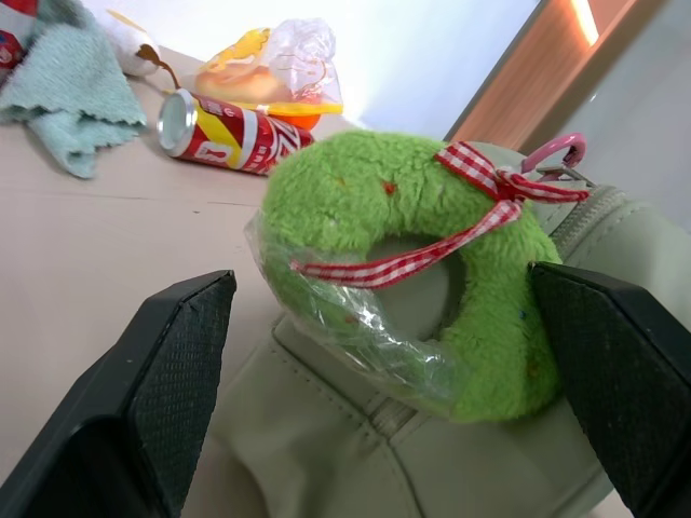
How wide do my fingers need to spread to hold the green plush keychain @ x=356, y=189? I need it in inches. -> 2.5
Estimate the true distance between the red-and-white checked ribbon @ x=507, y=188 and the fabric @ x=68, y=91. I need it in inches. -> 11.8
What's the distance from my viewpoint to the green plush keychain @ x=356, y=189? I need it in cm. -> 9.7
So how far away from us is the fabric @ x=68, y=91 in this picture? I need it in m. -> 0.276
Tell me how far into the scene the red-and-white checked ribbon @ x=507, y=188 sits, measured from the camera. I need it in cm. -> 9.5
